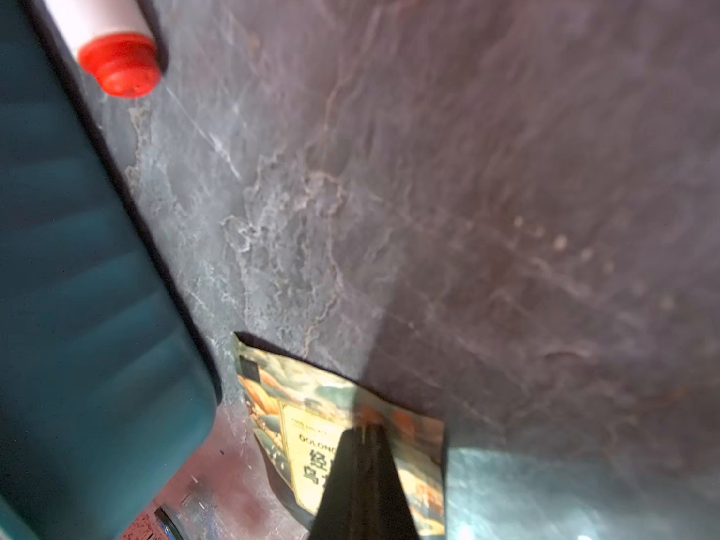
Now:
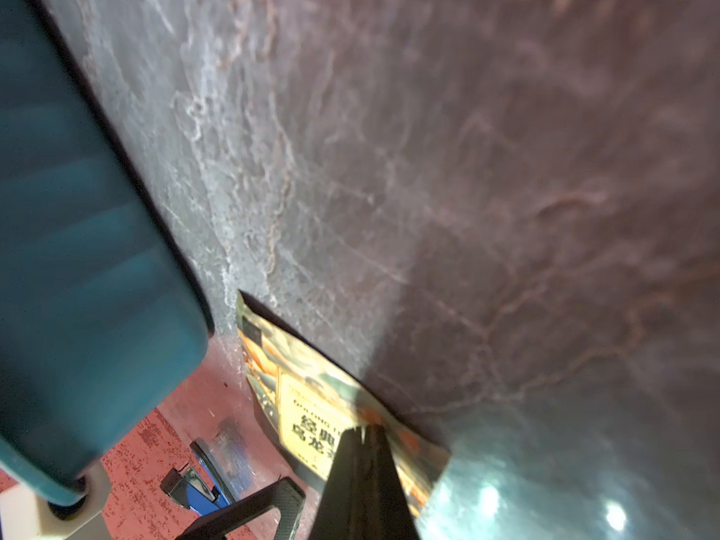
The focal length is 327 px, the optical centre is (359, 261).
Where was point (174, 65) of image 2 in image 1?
[234, 198]
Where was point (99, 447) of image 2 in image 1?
[114, 533]
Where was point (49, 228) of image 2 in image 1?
[89, 325]
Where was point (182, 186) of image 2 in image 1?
[216, 281]
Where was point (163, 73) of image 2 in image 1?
[220, 200]
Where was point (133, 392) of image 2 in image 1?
[152, 476]
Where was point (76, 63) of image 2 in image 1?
[117, 169]
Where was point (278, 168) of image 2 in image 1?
[326, 288]
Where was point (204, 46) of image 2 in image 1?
[269, 194]
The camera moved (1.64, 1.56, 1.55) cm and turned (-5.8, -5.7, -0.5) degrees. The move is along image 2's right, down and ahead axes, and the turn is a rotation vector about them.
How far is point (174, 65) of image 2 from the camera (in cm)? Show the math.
In image 1: (234, 198)
Lens distortion: small, but non-square pixels can throw off triangulation
Estimated depth ≈ 7.2 cm
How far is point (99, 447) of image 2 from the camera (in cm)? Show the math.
In image 1: (114, 533)
Lens distortion: small, but non-square pixels can throw off triangulation
Estimated depth ≈ 10.8 cm
